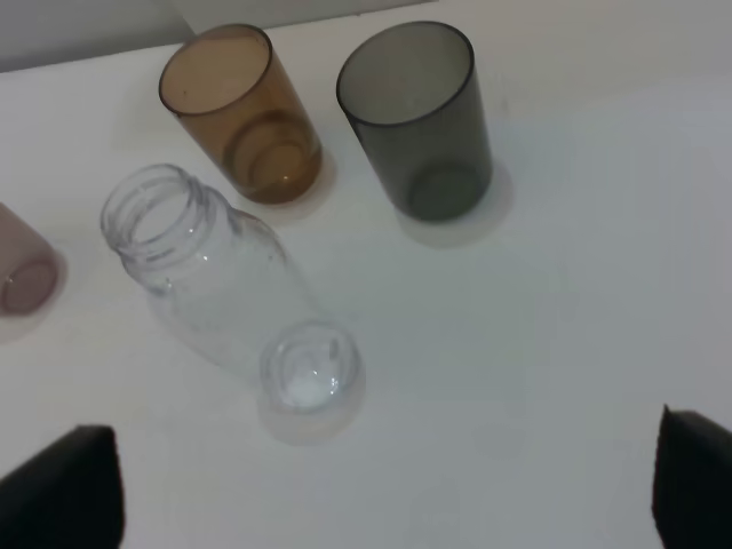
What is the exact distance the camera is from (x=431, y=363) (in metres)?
0.371

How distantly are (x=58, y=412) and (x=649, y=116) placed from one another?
39.3cm

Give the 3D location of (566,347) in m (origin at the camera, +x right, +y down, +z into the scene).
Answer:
(0.101, 0.036, 0.357)

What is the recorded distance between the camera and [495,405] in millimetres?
351

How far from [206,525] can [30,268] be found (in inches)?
8.73

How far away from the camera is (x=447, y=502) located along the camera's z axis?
334 millimetres

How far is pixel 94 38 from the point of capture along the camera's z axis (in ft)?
1.953

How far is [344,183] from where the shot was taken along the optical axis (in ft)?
1.476

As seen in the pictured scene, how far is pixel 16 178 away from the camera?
1.733 ft

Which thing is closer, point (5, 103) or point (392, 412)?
point (392, 412)

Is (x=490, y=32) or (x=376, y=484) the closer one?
(x=376, y=484)

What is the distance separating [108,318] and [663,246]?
0.332 m

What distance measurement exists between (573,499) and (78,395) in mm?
287

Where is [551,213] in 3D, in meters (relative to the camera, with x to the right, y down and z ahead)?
(0.105, -0.036, 0.400)

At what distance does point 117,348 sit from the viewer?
0.430 metres

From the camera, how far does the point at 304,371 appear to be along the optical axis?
0.383m

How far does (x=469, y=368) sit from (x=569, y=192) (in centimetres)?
12.2

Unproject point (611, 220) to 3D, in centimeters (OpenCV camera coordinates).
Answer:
(13.4, -3.1, 38.7)

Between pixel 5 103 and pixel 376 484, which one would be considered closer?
pixel 376 484

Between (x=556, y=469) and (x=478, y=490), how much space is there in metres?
0.038

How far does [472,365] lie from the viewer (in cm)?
36.4
